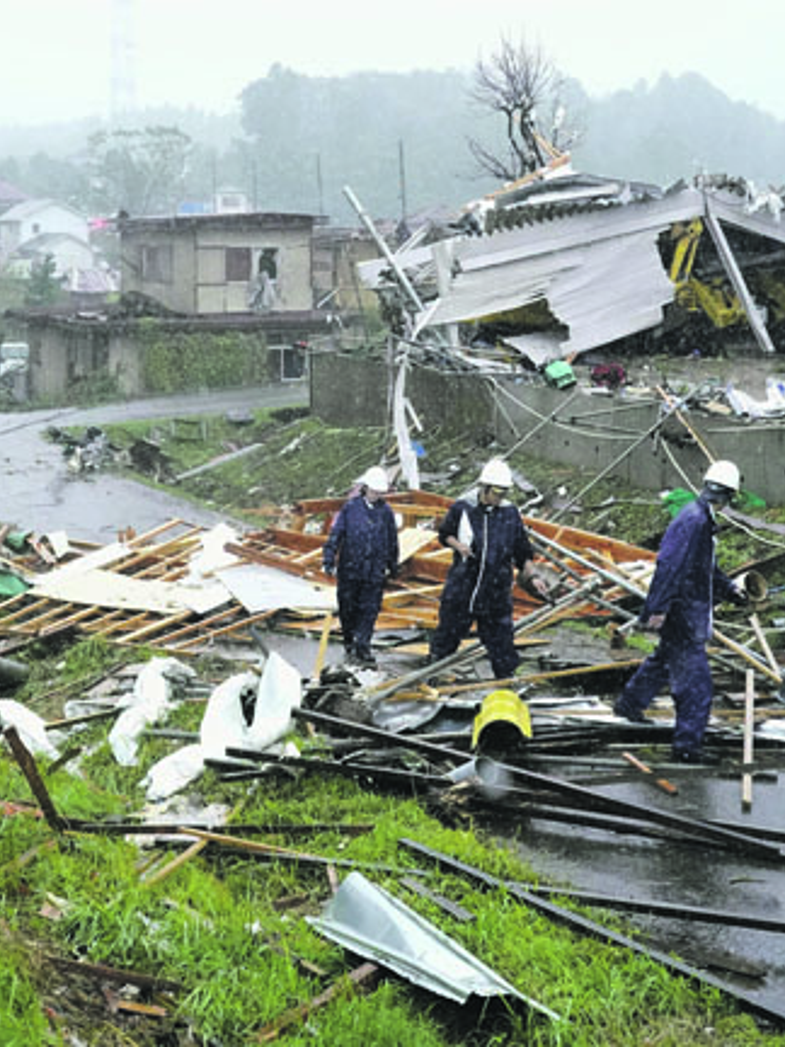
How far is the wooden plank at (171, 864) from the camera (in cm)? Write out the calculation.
Endpoints: (144, 886), (207, 841)
Actual size: about 37.0 cm
Size in the image = sqrt((207 - 144)^2 + (886 - 841)^2) = 77 px
Focal length: about 1230 px
Depth = focal length * actual size / size in the image = 1230 * 37.0 / 77 = 591.0 cm
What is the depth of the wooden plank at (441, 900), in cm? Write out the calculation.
Endpoints: (403, 877), (473, 922)
Actual size: about 38.9 cm
Size in the image = sqrt((473 - 403)^2 + (922 - 877)^2) = 83 px
Depth = focal length * actual size / size in the image = 1230 * 38.9 / 83 = 576.5 cm
